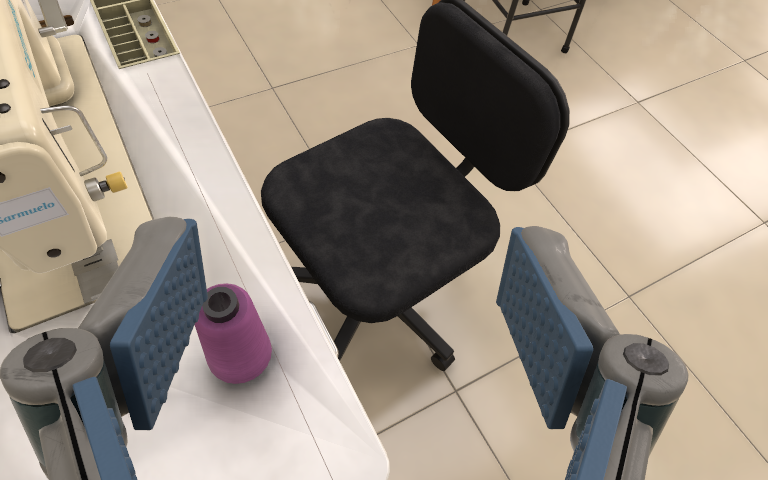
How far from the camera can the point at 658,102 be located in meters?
2.036

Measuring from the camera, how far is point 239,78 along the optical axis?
75.48 inches

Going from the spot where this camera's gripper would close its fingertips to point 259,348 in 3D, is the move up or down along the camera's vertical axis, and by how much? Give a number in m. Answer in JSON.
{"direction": "down", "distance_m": 0.100}

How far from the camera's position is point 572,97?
2.010 metres

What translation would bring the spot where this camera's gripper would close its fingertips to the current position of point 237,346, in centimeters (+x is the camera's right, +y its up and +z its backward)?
(-13.1, -9.1, -37.3)

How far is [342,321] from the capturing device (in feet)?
4.772

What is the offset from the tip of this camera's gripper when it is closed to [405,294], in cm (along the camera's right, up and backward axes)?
(4.7, -9.1, -86.3)

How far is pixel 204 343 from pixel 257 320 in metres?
0.052

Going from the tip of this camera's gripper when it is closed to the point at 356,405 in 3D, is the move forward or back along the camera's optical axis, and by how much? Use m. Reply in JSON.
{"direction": "forward", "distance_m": 0.448}

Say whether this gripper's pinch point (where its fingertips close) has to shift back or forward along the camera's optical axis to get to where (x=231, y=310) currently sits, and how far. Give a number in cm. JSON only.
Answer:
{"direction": "forward", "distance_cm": 34.7}

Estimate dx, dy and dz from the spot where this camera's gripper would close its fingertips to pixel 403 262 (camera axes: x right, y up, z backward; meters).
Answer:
(0.044, -0.034, -0.897)

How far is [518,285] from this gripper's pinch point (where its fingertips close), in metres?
0.040

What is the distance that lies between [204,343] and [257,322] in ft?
0.170

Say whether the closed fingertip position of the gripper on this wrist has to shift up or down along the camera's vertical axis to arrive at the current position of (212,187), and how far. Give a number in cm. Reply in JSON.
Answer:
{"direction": "up", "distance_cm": 7.9}

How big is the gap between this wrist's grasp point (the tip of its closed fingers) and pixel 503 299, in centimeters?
4.0

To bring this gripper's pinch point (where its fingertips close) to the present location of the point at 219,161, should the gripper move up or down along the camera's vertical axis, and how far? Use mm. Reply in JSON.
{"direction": "up", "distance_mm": 118}

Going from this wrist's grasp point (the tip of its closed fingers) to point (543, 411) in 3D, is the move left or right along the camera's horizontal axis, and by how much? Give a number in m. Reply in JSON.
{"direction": "right", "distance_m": 0.041}

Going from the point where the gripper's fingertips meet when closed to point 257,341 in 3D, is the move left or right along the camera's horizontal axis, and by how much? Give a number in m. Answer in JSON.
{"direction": "left", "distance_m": 0.118}

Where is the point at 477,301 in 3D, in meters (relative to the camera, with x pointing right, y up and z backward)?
(0.263, -0.173, -1.520)

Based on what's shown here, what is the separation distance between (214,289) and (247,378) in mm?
128
